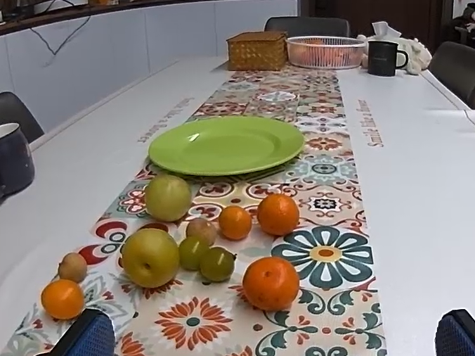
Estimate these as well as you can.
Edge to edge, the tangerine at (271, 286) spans 0.041 meters.
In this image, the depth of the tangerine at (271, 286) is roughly 0.273 meters.
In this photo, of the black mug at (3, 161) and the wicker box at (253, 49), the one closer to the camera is the black mug.
